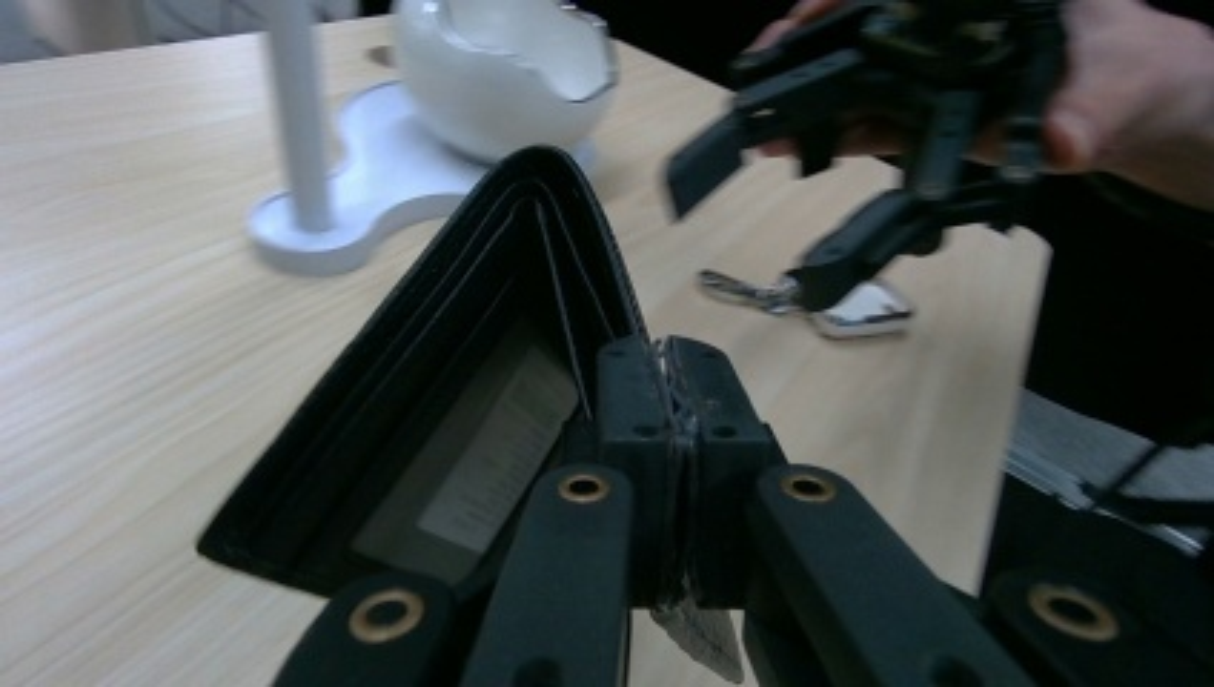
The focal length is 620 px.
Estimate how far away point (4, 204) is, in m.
0.292
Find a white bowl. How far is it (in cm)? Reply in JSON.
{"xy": [508, 67], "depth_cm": 32.4}
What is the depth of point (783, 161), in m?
0.556
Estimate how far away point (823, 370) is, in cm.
34.5
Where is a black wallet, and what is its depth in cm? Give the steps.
Position in the image: (448, 393)
Opposite edges: (307, 592), (604, 213)
Size in the image = sqrt((604 - 307)^2 + (592 - 213)^2) = 482 px
True size ≈ 9.8 cm
Distance from the camera = focal length * true size / size in the image = 620 * 9.8 / 482 = 12.6 cm
